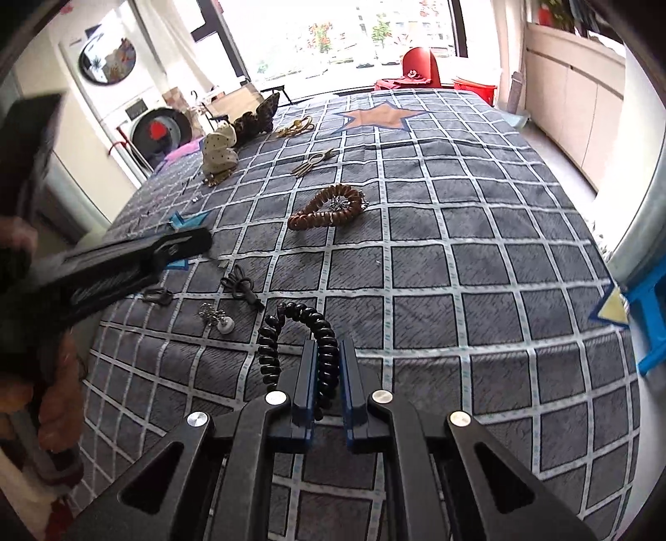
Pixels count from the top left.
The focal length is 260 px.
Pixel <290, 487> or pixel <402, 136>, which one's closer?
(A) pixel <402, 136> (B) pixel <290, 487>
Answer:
(B)
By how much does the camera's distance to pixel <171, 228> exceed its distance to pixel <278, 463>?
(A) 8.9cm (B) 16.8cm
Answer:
(B)
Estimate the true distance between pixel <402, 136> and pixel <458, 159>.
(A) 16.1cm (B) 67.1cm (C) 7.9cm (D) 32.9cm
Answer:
(C)
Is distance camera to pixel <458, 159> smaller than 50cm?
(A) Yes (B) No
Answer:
(A)
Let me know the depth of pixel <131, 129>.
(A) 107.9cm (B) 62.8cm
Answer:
(A)
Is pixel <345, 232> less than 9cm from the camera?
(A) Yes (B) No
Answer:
(B)
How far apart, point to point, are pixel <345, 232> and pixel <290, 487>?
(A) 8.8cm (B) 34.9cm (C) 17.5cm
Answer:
(C)
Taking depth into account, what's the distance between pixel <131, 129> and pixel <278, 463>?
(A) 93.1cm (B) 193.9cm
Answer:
(B)
